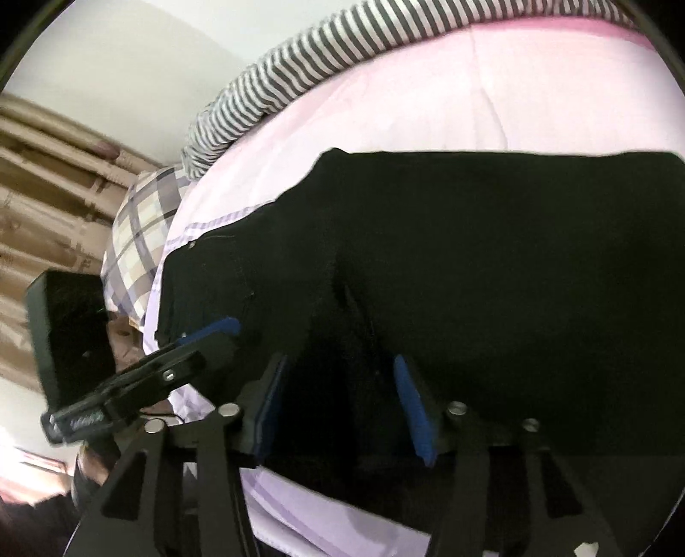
What's the camera's distance to the pants located at (492,266)? Answer: About 11.9 centimeters.
Which is nearest the camera out of pixel (151,380) and pixel (422,158)? Answer: Pixel (151,380).
Can you tell how far pixel (496,172) is from the camera? Answer: About 12.6 centimeters.
I'd like the distance from the camera to pixel (515,356). Answer: About 10.0 centimeters.
Find the distance between pixel (282,480) and the camera. Answer: About 15.5 centimeters.
depth check: pixel (536,358) beyond pixel (399,238)? Reply YES or NO. Answer: NO.
Can you estimate how far the pants located at (492,266) is from pixel (399,238)? Answer: About 5.7 centimeters.
